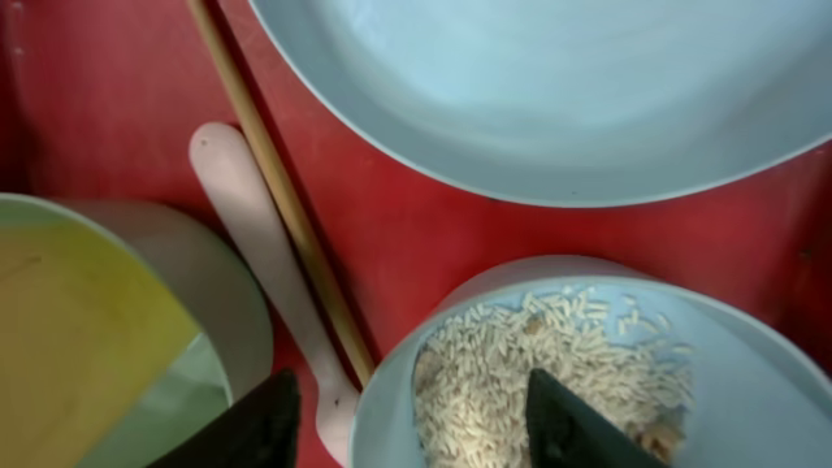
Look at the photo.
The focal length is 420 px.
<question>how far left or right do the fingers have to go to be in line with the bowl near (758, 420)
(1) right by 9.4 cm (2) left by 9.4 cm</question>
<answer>1</answer>
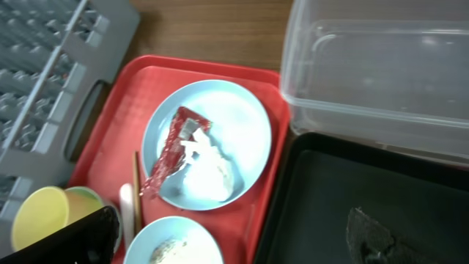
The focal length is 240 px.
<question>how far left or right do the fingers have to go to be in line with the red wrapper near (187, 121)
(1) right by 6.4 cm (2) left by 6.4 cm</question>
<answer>2</answer>
